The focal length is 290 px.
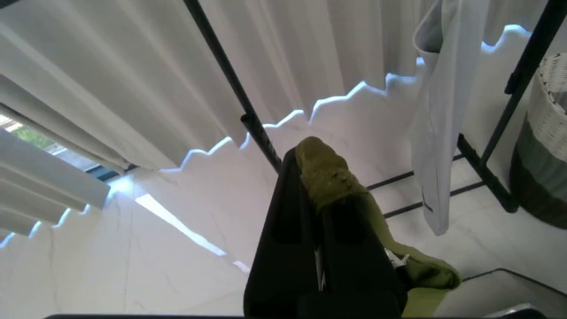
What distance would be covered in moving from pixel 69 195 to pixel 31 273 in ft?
1.674

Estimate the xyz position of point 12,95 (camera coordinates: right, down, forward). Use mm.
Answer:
(-1120, -274, 1167)

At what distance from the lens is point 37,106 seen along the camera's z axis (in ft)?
4.056

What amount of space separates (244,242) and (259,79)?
0.784 m

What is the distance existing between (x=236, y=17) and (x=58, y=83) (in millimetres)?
789

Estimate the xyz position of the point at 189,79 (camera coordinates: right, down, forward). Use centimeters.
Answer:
(-42.5, -37.1, 129.5)

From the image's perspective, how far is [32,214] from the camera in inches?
64.77

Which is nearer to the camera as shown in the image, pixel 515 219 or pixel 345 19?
pixel 515 219

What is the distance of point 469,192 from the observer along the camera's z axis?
115.2 centimetres

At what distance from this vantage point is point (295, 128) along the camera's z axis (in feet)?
5.230

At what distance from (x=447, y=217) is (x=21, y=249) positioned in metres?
2.294

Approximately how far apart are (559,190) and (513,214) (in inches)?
8.87

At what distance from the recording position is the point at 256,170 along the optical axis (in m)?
1.526

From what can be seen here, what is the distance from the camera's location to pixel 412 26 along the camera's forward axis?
125.9cm

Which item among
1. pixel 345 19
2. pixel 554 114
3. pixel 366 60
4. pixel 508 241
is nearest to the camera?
pixel 554 114

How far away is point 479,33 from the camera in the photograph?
1.455 feet

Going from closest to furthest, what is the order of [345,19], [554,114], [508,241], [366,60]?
[554,114], [508,241], [345,19], [366,60]

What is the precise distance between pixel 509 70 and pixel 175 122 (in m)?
1.688

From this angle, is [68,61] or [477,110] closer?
[68,61]

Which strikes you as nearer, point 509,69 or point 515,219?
point 515,219

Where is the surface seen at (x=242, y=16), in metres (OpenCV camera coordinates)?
(-0.163, -0.583, 1.148)

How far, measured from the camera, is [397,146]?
135.9cm

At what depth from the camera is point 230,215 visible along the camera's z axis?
4.689 ft
